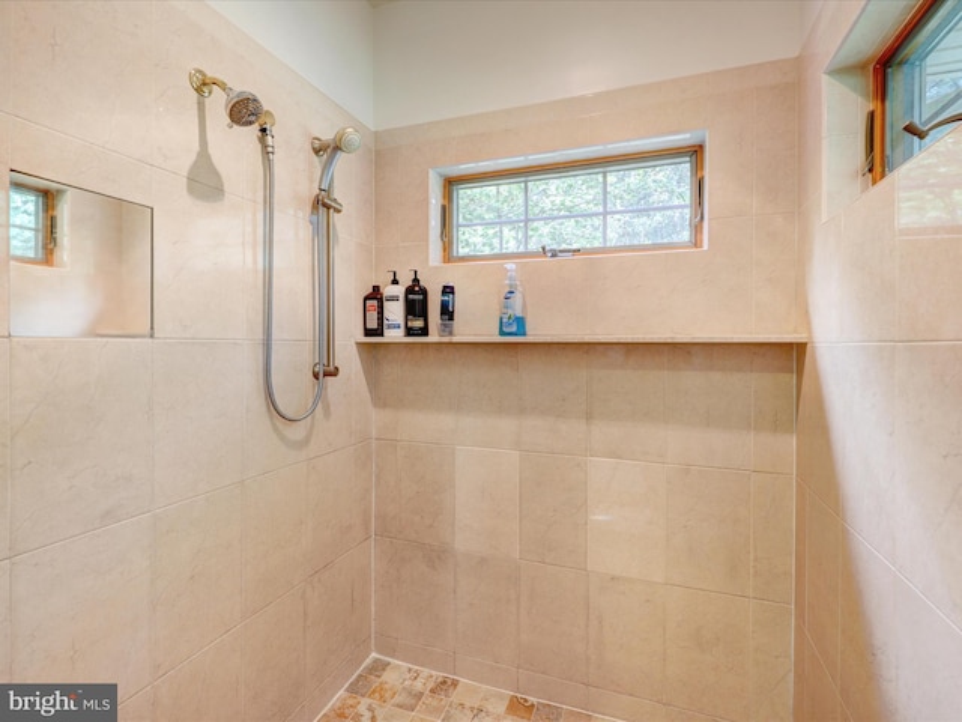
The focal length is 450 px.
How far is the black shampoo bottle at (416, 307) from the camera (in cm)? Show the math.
Endpoints: (415, 269), (416, 337)
Physical size ≈ 25.6 cm
Size in pixels = √((416 − 415)² + (337 − 269)²) = 68 px
Distance = focal length × physical size / size in pixels = 450 × 25.6 / 68 = 169.4 cm
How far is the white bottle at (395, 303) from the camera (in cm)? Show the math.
Endpoints: (394, 271), (393, 336)
Physical size ≈ 25.0 cm
Size in pixels = √((394 − 393)² + (336 − 271)²) = 65 px
Distance = focal length × physical size / size in pixels = 450 × 25.0 / 65 = 173.1 cm
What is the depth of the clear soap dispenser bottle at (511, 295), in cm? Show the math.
Endpoints: (513, 263), (512, 337)
Physical size ≈ 26.2 cm
Size in pixels = √((513 − 512)² + (337 − 263)²) = 74 px
Distance = focal length × physical size / size in pixels = 450 × 26.2 / 74 = 159.3 cm
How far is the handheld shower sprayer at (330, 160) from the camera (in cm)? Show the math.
Endpoints: (354, 128), (321, 191)
Physical size ≈ 23.3 cm
Size in pixels = √((354 − 321)² + (191 − 128)²) = 71 px
Distance = focal length × physical size / size in pixels = 450 × 23.3 / 71 = 147.7 cm
